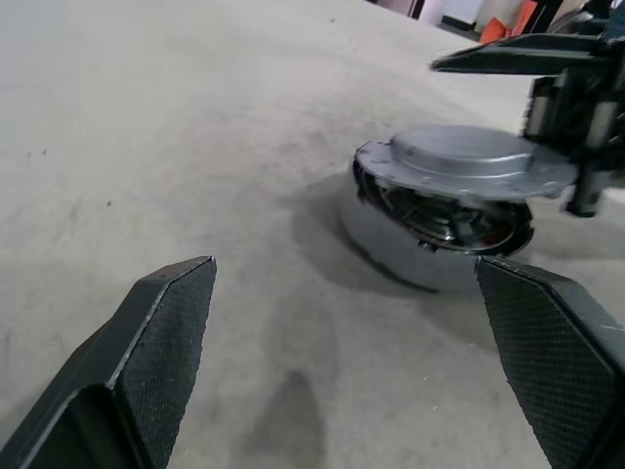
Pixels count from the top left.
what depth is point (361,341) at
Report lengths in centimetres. 14.4 cm from the camera.
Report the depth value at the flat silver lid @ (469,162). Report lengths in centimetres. About 14.9 cm from the camera.
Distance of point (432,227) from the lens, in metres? Depth: 0.155 m.
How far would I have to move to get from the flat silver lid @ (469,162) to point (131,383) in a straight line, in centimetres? roughly 13.7 cm
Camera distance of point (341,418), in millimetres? I'd say 122 mm.
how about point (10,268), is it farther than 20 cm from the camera no
